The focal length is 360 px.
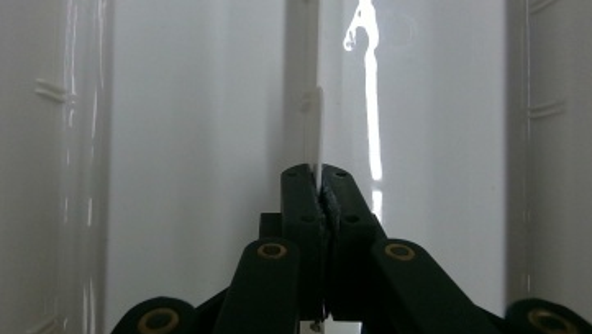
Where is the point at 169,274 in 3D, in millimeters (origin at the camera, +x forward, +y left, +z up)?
(191, 69, -59)

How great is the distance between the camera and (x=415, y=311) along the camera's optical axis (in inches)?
2.44

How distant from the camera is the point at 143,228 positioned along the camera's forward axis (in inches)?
7.50

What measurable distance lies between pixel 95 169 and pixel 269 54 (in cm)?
11.4

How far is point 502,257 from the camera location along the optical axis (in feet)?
0.709

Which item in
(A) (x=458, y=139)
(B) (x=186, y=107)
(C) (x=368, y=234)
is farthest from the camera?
(A) (x=458, y=139)

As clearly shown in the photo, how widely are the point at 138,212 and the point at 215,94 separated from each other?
0.254 feet

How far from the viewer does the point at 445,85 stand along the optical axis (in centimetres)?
21.6

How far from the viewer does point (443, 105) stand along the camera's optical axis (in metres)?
0.216

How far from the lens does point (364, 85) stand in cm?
20.9

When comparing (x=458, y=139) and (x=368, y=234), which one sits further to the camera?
(x=458, y=139)

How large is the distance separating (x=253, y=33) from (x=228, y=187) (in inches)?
3.48

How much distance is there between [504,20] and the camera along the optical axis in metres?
0.222

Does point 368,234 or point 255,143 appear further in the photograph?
point 255,143

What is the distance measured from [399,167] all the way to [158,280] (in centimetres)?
15.0

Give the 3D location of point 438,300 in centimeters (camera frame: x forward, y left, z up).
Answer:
(6.5, -2.6, -2.4)

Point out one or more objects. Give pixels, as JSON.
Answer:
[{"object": "bin wall", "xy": [309, 97]}]

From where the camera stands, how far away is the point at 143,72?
19.3 cm
